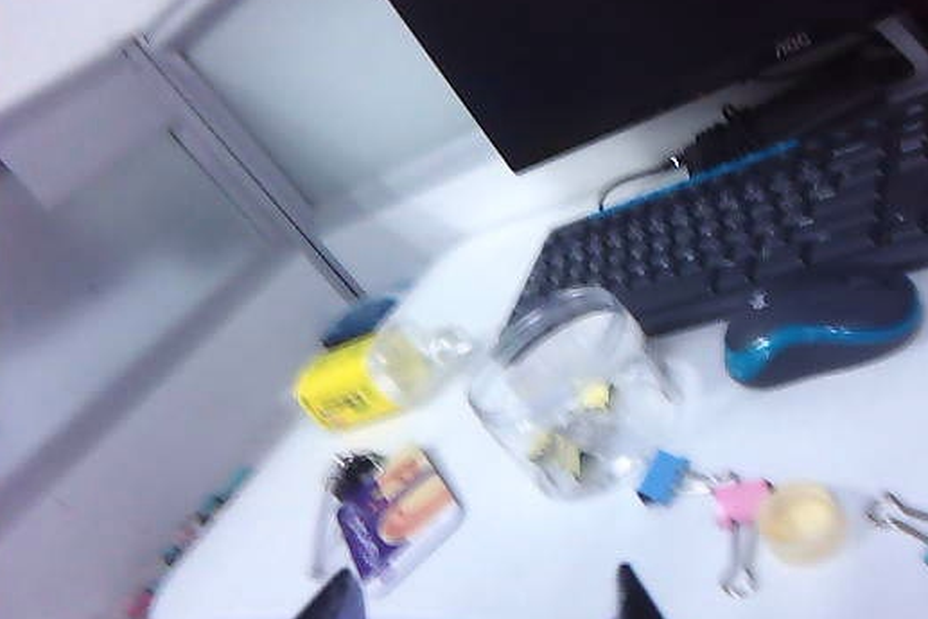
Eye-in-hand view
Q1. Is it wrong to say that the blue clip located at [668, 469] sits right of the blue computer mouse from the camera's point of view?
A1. yes

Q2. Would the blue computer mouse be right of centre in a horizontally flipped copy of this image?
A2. no

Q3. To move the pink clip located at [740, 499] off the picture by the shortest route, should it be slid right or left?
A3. right

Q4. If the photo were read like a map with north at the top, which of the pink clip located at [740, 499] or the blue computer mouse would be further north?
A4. the blue computer mouse

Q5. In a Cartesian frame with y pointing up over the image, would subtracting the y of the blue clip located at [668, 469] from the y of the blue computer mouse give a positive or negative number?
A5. positive

